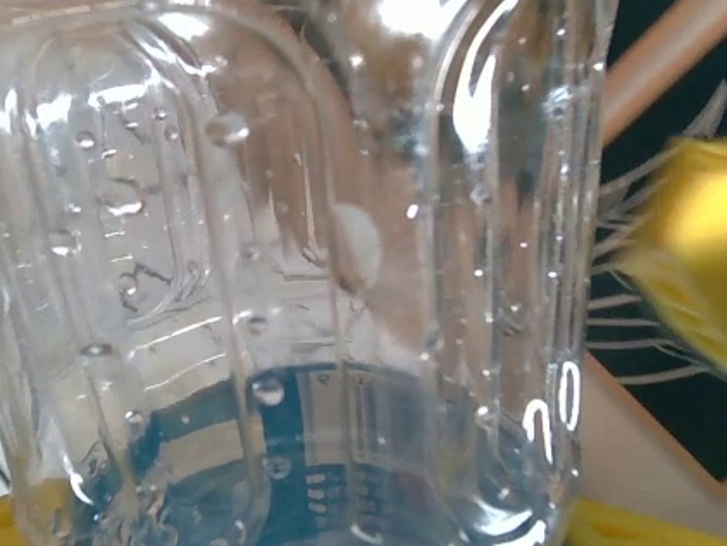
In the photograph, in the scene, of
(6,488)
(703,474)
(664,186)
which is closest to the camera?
(664,186)

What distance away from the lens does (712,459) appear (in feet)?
2.179

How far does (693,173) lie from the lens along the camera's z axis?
0.138 meters

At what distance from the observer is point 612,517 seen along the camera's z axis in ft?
0.281

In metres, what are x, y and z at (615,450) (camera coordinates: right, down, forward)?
(0.250, 0.177, 0.703)

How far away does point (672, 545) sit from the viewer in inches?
3.05

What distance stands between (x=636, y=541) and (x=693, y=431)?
0.659 m

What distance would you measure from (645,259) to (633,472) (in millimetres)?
627

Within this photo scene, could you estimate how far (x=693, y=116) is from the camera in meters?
0.581

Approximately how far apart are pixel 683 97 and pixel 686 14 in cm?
6.4

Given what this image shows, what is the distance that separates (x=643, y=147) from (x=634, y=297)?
136 millimetres

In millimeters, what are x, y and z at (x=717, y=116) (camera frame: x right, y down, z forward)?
(283, -126, 574)

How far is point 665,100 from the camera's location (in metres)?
0.586

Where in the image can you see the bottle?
(267, 257)

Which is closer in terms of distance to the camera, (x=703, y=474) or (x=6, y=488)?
(x=6, y=488)

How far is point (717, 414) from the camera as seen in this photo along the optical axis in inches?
25.57

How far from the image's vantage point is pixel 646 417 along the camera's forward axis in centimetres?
67.9
